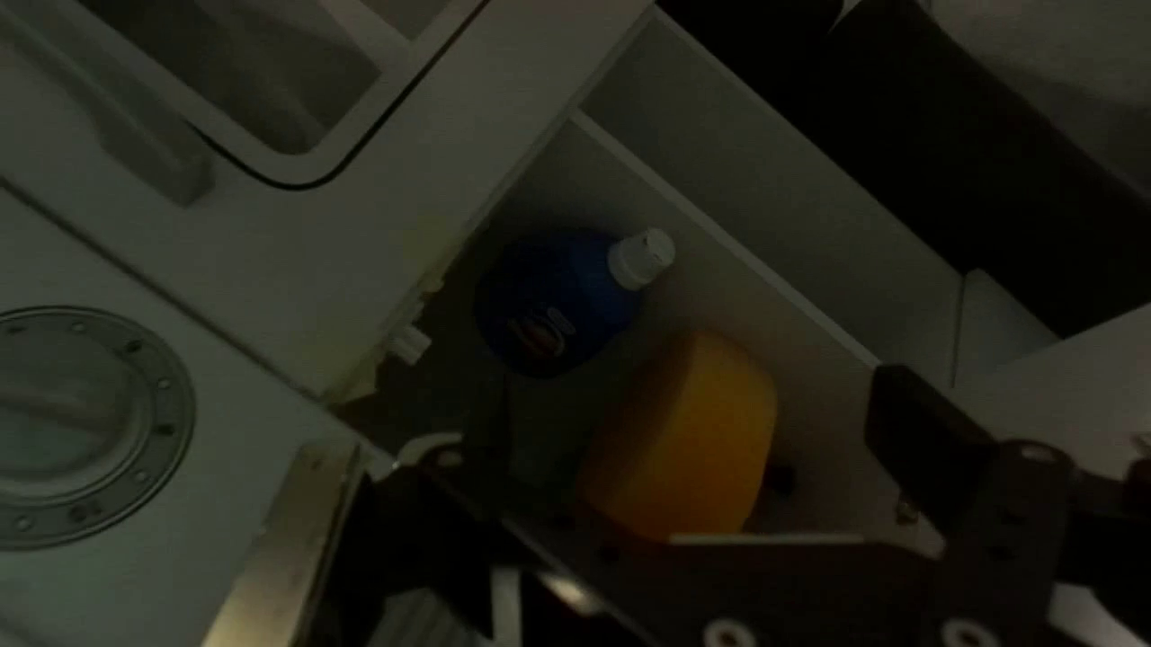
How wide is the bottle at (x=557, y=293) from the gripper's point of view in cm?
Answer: About 6.6 cm.
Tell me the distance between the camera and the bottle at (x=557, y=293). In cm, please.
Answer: Depth: 32.6 cm.
